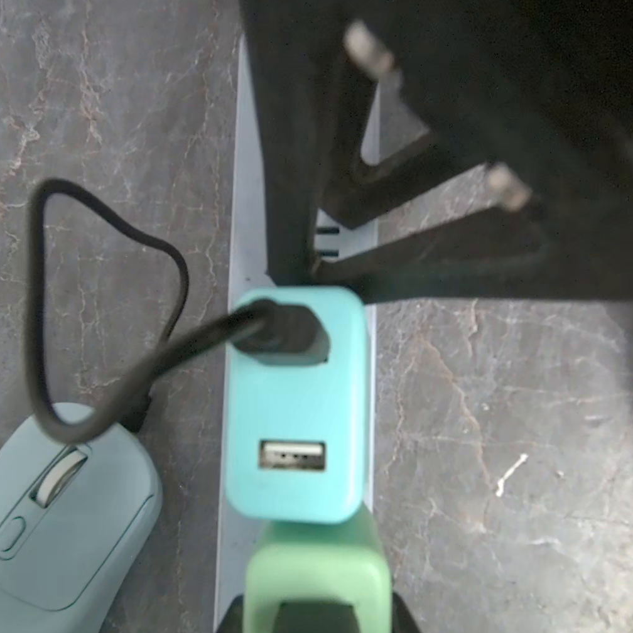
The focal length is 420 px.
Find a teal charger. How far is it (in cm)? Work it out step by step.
Location: (296, 409)
Edges: (225, 401), (367, 407)
Apparent size = sqrt((367 - 225)^2 + (407 - 401)^2) = 142 px
Physical size: about 2.6 cm
Distance from the camera = focal length * physical size / apparent size = 420 * 2.6 / 142 = 7.7 cm
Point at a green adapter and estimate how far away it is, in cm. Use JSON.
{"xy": [315, 567], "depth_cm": 7.2}
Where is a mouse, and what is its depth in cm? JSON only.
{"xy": [43, 552], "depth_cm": 13.1}
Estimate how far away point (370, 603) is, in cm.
7.1
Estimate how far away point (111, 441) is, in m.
0.145
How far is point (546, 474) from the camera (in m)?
0.135
